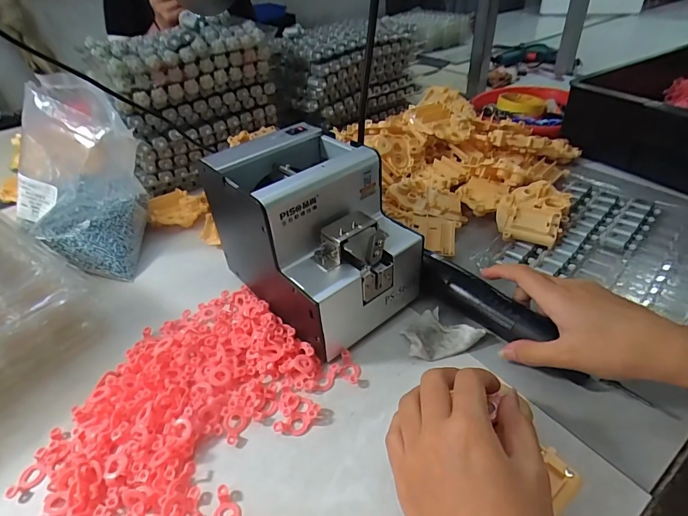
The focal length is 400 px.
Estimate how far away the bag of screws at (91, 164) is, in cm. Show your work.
Edge pixels: (91, 85), (79, 268)
Real span ≈ 20.4 cm
Apparent span = √((91 − 79)² + (268 − 85)²) = 183 px
Depth = focal length × real span / apparent span = 400 × 20.4 / 183 = 44.6 cm
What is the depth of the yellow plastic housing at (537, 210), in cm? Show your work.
Edge pixels: (496, 212), (569, 212)
Real span ≈ 8.4 cm
Apparent span = 569 − 496 = 73 px
Depth = focal length × real span / apparent span = 400 × 8.4 / 73 = 46.0 cm
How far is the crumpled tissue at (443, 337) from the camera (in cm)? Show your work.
Edge pixels: (413, 356), (482, 328)
Real span ≈ 6.9 cm
Apparent span = √((482 − 413)² + (356 − 328)²) = 74 px
Depth = focal length × real span / apparent span = 400 × 6.9 / 74 = 37.3 cm
